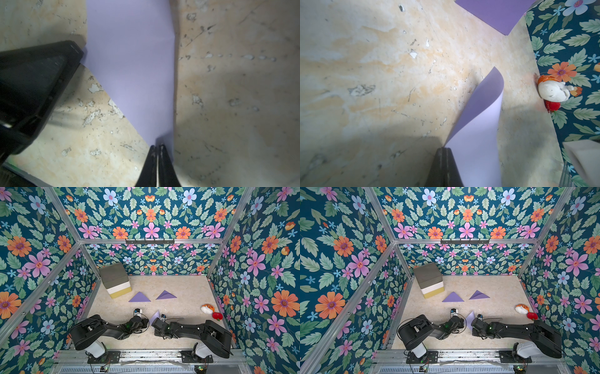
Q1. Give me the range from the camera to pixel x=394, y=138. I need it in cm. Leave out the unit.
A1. 7.5

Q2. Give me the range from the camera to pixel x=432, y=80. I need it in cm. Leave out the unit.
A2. 10.5

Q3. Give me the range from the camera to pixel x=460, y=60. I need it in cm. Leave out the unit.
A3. 14.1

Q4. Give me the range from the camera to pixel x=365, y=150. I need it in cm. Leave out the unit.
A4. 6.4

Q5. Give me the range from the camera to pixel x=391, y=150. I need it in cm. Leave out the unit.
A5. 7.2

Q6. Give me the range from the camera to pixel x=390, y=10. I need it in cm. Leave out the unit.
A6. 9.3

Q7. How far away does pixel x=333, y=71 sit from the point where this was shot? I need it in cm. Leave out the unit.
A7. 6.3

